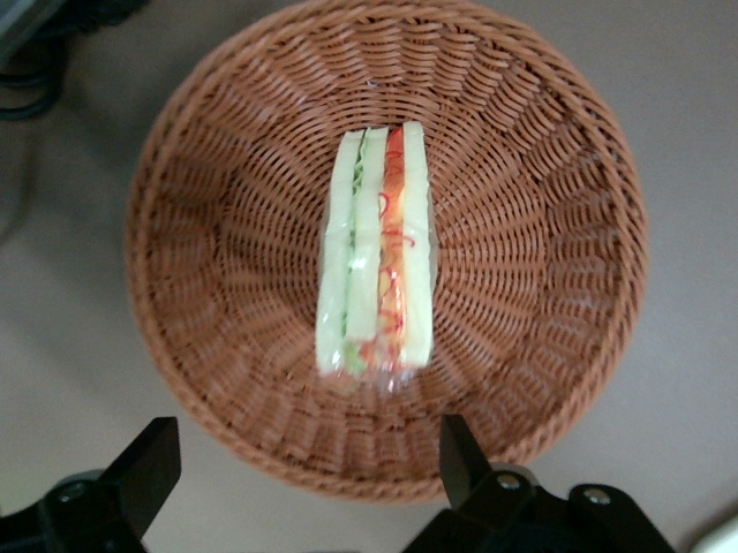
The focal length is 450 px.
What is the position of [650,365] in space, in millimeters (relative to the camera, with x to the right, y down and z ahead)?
(198, 59, 315)

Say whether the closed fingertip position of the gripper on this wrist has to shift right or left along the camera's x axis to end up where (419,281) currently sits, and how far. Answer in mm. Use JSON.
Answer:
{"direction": "right", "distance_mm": 33}

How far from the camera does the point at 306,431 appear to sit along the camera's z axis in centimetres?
30.1

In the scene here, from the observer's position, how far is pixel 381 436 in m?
0.305

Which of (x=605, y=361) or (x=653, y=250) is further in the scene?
(x=653, y=250)

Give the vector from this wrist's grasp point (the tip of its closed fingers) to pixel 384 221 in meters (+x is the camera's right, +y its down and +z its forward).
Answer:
(0.018, -0.082, 0.052)

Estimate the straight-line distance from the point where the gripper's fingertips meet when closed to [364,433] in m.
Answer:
0.153

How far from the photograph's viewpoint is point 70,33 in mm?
283

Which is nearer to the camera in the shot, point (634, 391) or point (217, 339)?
point (217, 339)

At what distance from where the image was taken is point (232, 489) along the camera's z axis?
1.137 feet

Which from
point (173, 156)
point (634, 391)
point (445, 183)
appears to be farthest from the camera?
point (634, 391)

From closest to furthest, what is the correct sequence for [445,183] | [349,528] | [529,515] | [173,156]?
[529,515] → [173,156] → [445,183] → [349,528]

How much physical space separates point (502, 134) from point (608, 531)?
9.31 inches

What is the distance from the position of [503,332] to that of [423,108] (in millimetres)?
152

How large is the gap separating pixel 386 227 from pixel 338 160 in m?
0.060

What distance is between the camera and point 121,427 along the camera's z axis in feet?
1.115

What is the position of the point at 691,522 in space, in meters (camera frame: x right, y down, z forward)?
(0.242, 0.182, 0.338)

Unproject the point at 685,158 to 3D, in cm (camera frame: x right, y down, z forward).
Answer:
(20.2, -8.0, 28.7)

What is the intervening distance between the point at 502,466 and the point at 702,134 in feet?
0.925

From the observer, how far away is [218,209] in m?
0.287

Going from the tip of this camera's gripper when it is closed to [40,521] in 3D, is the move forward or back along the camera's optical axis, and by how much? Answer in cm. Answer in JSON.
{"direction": "back", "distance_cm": 6.8}

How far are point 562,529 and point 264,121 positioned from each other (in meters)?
0.255

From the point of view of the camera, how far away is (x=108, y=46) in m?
0.284

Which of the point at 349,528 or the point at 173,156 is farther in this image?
the point at 349,528

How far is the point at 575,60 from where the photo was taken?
27.7 cm

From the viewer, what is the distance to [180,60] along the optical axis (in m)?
0.285

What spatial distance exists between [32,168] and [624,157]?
37.0 cm
